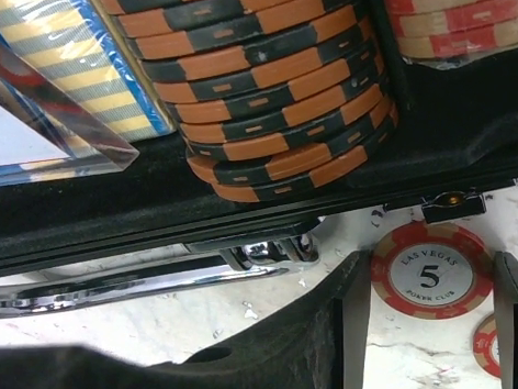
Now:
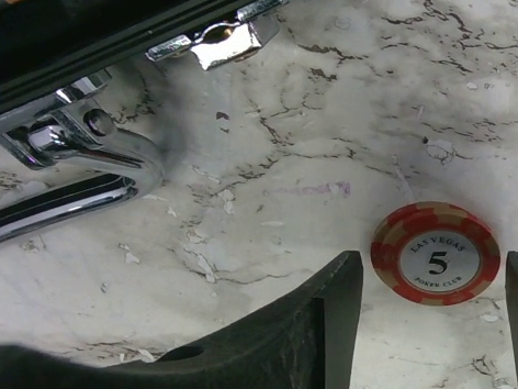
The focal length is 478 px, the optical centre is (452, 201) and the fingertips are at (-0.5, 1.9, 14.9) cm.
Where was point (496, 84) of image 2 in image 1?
out of view
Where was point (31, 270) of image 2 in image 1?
[154, 312]
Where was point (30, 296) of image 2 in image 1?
[145, 330]
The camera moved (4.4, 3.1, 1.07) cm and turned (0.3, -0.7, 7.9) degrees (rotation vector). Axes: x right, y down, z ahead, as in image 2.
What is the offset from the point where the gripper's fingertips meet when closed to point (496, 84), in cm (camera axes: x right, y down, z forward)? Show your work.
Same point in image 1: out of view, so can't triangulate
Depth ≈ 13.0 cm
Right of the camera = (x - centre x) * depth / focal length = (496 - 452) * 13.0 / 478 = 1.2 cm
Down from the camera = (y - centre y) * depth / focal length = (84 - 201) * 13.0 / 478 = -3.2 cm
Offset = (right, down, depth) - fingertips = (1.2, -3.2, 13.0) - (-0.5, 1.9, 14.9) = (1.7, -5.1, -1.9) cm
Would the fingertips close on that exact spot? no
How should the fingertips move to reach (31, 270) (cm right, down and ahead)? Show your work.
Same point in image 1: (154, 312)
Lens distortion: small
With the camera's turn undone = (154, 312) rotated by (-0.3, 0.7, -7.9) degrees = (180, 353)
Parallax in x = 180 - 31 = 149 px
Pixels from centre = 180 - 452 = -272 px
Depth = (focal length * move right - pixels from centre * move ahead) / parallax = (478 * 4.4 - (-272) * 1.07) / 149 = (2103.2 - (-291.04)) / 149 = 2394.24 / 149 = 16.1 cm
Right of the camera ≈ -14.4 cm
Down from the camera ≈ 2.4 cm
Offset = (right, down, depth) - fingertips = (-14.4, 2.4, 16.1) - (-0.5, 1.9, 14.9) = (-13.9, 0.5, 1.2) cm
Would the fingertips close on that exact spot? no
